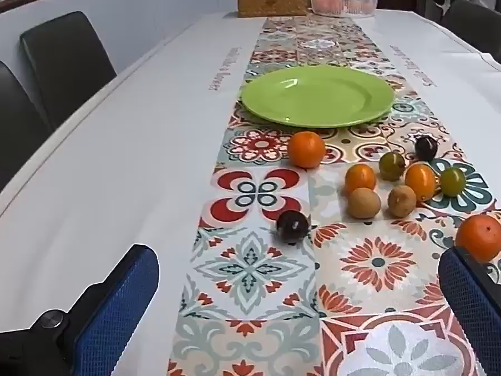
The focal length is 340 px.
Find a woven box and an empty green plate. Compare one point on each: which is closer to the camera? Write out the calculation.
Woven box: pixel (272, 1), depth ~ 112.9 cm
Empty green plate: pixel (317, 96), depth ~ 50.9 cm
Comparison: 50.9 < 112.9
Answer: empty green plate
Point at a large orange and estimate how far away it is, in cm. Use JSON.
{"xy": [480, 237], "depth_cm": 22.8}
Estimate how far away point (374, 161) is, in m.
0.368
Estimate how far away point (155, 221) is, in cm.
29.3
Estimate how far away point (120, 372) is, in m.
0.166
